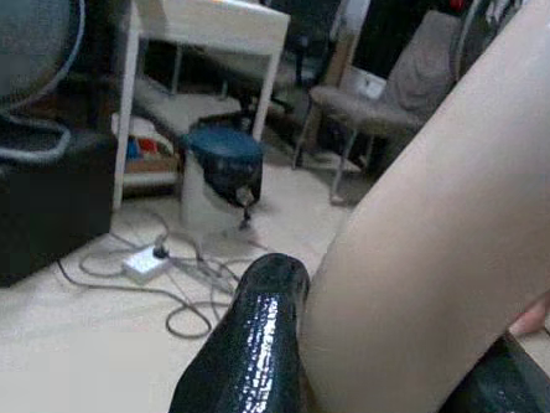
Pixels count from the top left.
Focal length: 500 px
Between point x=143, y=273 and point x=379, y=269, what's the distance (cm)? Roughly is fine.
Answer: ~117cm
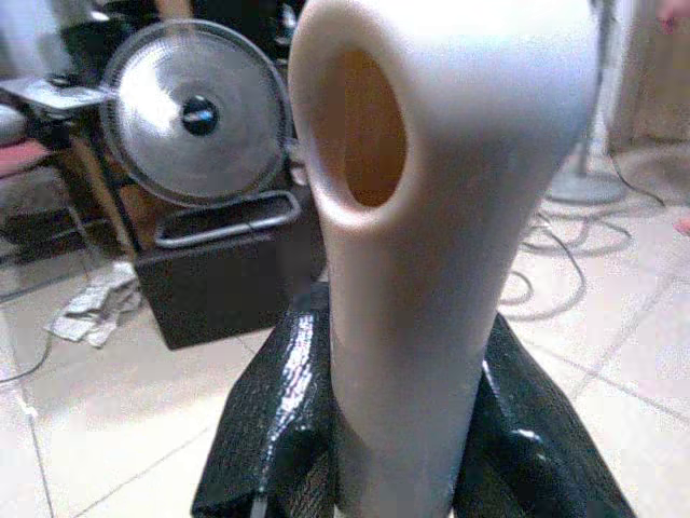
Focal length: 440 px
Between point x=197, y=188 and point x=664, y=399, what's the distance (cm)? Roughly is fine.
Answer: ~109cm
